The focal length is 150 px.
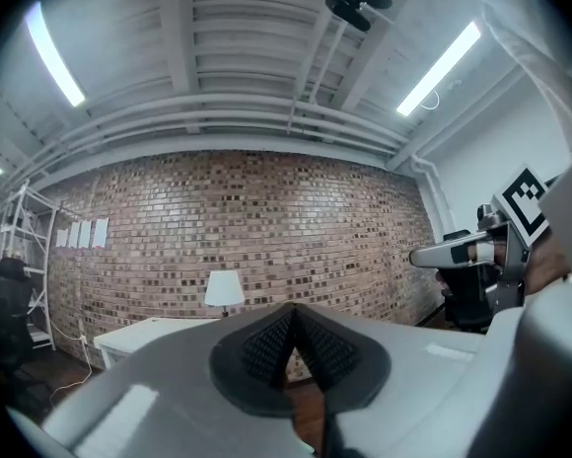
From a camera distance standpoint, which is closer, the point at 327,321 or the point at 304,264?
the point at 327,321

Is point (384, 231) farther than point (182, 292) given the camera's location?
Yes

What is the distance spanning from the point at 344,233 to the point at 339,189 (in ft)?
1.75

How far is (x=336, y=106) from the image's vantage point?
4.610 ft

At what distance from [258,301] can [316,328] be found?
1183mm

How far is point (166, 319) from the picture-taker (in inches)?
34.52

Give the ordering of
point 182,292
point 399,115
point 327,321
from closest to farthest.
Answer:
point 327,321, point 182,292, point 399,115

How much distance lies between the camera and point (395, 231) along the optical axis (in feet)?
5.45

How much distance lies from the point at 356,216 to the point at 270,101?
1.47 meters

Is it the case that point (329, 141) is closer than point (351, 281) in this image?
No

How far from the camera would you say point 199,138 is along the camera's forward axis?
1414mm

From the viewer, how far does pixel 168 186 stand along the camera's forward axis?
3.947ft

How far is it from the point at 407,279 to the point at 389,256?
460 mm

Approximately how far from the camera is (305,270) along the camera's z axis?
126.7 centimetres

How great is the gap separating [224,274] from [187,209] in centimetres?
83.7

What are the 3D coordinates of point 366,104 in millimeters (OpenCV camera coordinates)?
(1055, -1680, 1484)

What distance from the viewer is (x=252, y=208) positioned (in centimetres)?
132.6

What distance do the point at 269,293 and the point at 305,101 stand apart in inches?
80.53

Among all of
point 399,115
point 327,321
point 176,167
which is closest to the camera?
point 327,321

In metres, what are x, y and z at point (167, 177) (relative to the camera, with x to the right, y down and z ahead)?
(-1.186, -0.517, 1.223)

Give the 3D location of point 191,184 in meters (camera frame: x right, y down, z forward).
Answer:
(-0.900, -0.429, 1.264)

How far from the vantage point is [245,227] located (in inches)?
49.70

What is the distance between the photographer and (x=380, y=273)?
1428 millimetres
